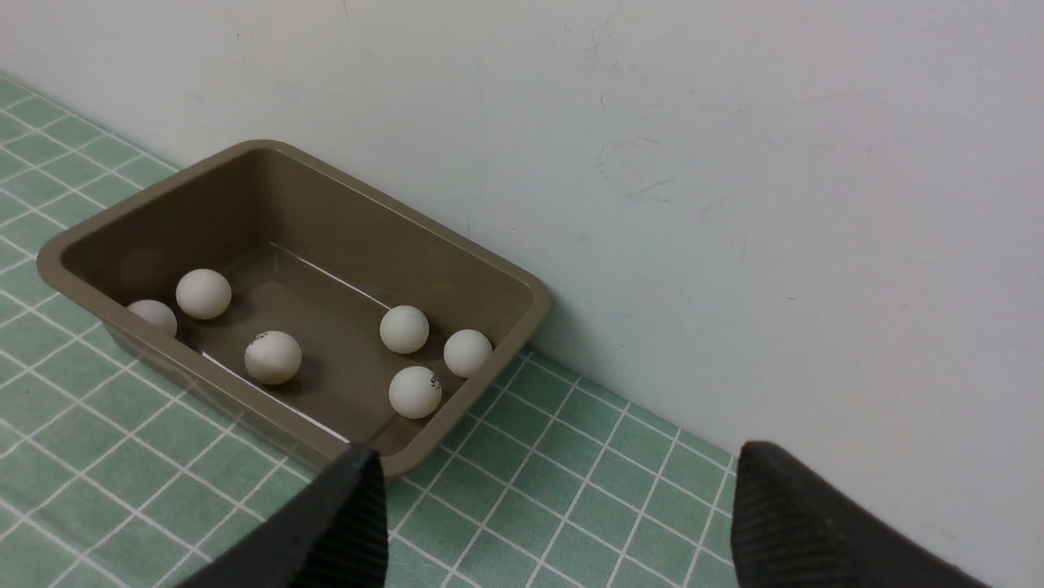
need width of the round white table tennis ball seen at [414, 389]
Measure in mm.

Roughly 39 mm.

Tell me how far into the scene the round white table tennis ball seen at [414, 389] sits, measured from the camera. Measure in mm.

Roughly 552 mm.

